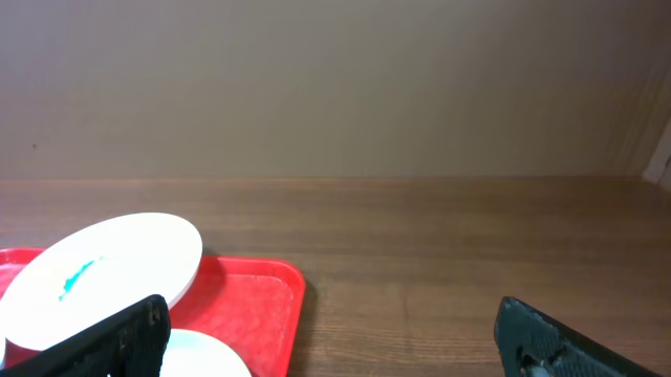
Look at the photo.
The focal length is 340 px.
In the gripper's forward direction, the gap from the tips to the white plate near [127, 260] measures 0.250 m.
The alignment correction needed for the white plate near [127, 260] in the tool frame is 0.242 m left and 0.171 m down.
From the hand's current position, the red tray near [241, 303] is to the left.
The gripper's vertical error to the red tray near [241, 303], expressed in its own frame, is 0.179 m down.
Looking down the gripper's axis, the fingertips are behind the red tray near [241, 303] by 0.192 m.
